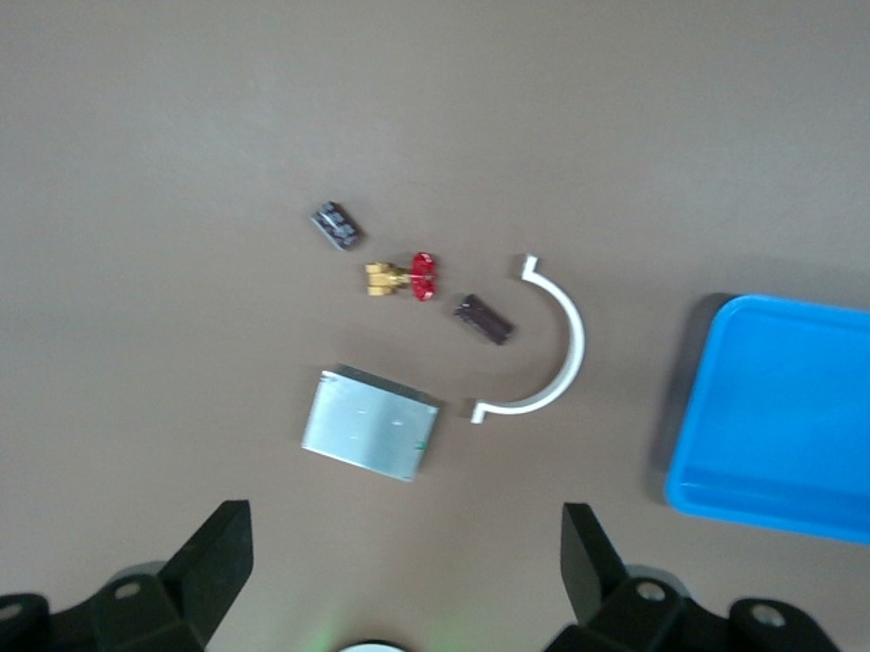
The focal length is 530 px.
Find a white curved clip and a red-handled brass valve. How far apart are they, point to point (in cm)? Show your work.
White curved clip: at (563, 379), depth ≈ 58.6 cm
Red-handled brass valve: at (388, 277), depth ≈ 56.6 cm
Gap across the image ≈ 22.3 cm
Depth gap = 58.6 - 56.6 = 2.0 cm
Total distance = √(gap across the image² + depth gap²) = √(22.3² + 2.0²) = 22.4 cm
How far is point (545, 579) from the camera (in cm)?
67.0
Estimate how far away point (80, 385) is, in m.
0.63
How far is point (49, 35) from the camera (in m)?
0.55
